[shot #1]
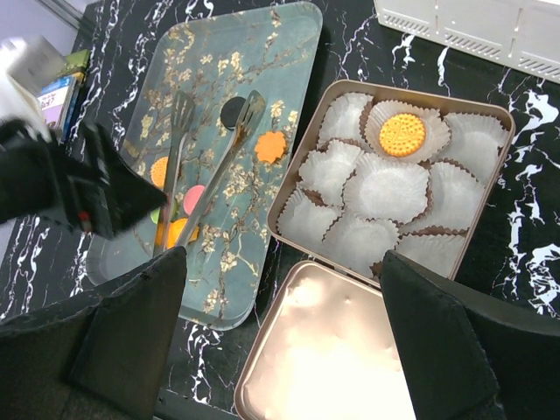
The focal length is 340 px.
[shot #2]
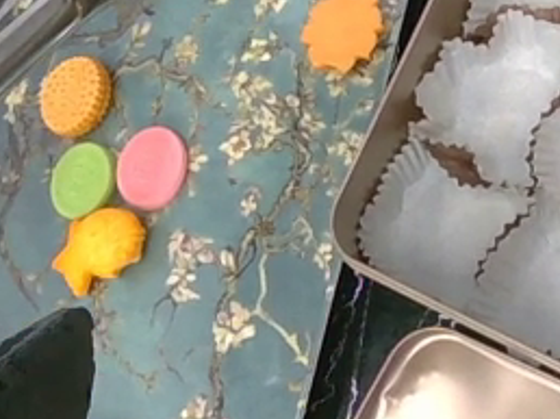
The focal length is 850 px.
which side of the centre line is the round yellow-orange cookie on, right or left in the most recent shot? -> left
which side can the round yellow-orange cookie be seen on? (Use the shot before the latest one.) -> right
